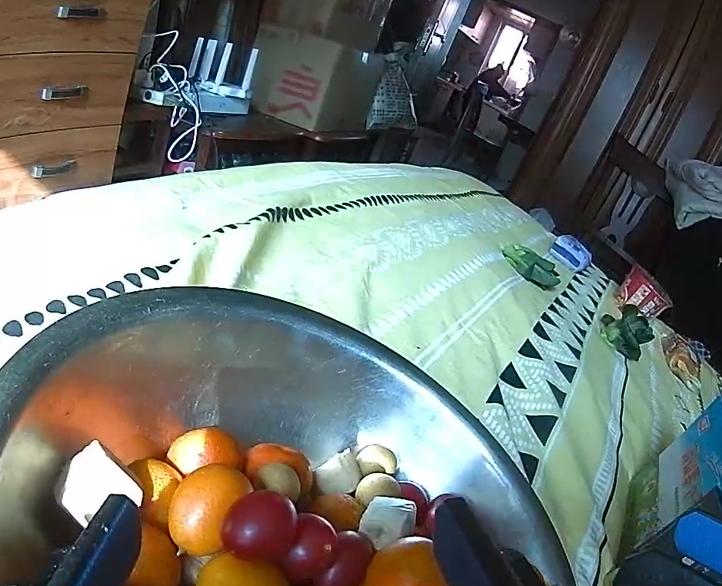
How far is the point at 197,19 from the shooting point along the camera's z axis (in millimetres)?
1293

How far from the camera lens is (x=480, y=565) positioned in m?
0.081

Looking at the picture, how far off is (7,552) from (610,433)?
559mm

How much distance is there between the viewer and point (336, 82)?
1453mm

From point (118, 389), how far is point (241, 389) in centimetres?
7.4

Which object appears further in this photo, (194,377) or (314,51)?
(314,51)

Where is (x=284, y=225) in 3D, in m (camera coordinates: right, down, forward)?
(-0.082, -0.076, 0.514)

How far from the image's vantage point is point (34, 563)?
0.108 metres

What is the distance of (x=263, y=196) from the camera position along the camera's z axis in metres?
0.551

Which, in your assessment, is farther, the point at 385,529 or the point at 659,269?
the point at 659,269

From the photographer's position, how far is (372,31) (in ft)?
5.211

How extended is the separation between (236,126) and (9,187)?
651mm

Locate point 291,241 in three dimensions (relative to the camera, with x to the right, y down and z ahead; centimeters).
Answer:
(-7.2, -5.5, 49.6)

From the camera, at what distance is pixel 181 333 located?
0.211 meters

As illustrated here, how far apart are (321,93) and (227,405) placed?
1.385m

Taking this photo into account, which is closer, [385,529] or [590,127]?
[385,529]

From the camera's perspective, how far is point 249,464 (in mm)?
209

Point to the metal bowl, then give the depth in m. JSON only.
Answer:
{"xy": [109, 360], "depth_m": 0.175}
